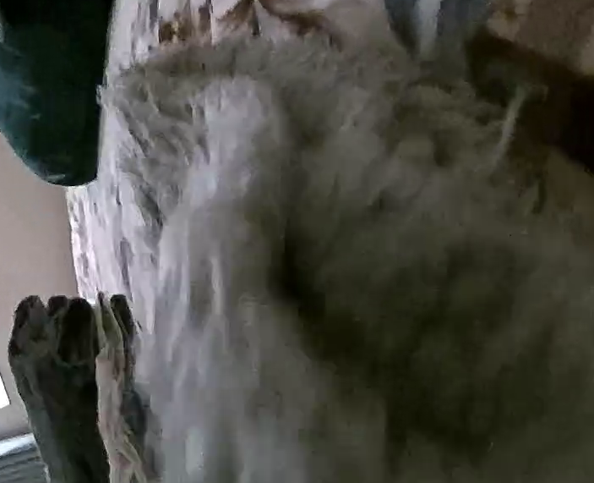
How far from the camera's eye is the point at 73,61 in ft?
2.120

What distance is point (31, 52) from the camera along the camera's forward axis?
60.4 centimetres

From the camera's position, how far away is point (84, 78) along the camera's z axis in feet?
2.212

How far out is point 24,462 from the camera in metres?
2.143

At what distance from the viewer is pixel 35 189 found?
70.81 inches

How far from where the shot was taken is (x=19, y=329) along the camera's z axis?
0.705 metres

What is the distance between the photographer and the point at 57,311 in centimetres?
74.5
